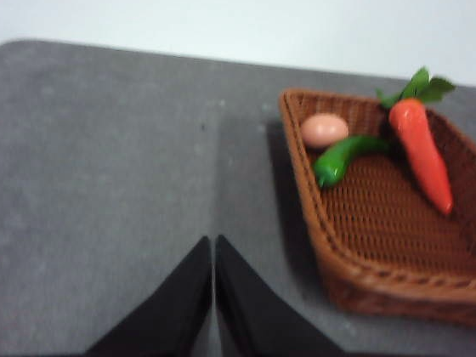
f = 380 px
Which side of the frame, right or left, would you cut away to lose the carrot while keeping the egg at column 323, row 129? Right
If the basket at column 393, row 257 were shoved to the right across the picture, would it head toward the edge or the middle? The edge
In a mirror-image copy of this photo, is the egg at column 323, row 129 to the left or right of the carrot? Right
